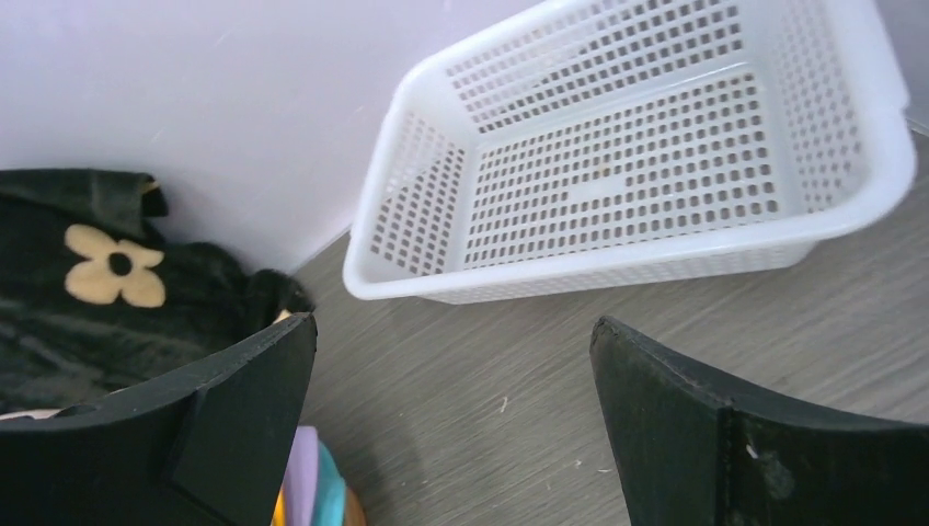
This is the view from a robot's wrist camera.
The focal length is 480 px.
[request] how much distance between gripper fingers and the white basket @ (637, 141)
[reply] 32.6 cm.
